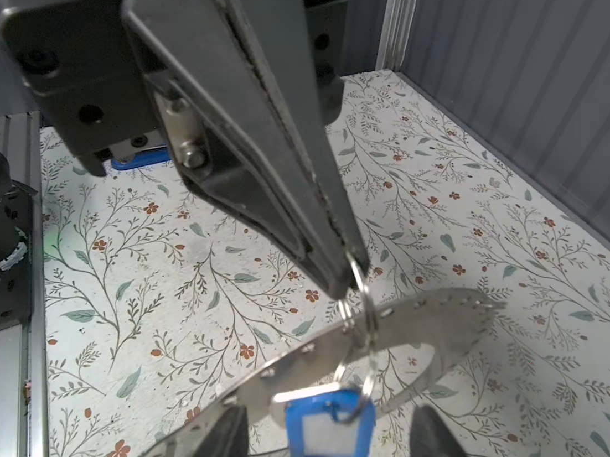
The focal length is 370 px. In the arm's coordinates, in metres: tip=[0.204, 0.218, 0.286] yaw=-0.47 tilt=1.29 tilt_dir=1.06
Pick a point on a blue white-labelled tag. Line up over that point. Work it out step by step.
Blue white-labelled tag: pixel (330, 436)
Going straight down, the gripper lands at: (327, 426)
Error right in the image ≈ 0.000 m
Error up in the image ≈ -0.004 m
Image right, in the arm's axes = (cos(yaw), sin(yaw)) = (cos(-0.47), sin(-0.47)) = (0.892, -0.453)
Image up, in the arm's axes = (-sin(yaw), cos(yaw)) = (0.453, 0.892)
Move = error right × image right + error up × image up = 0.000 × (0.892, -0.453) + (-0.004) × (0.453, 0.892) = (-0.002, -0.004) m
Target = tip + move = (0.204, 0.218) + (-0.002, -0.004) = (0.202, 0.214) m
Distance to move = √((-0.002)² + (-0.004)²) = 0.004 m
Lined up to begin with (within 0.02 m)? 0.004 < 0.02, so yes
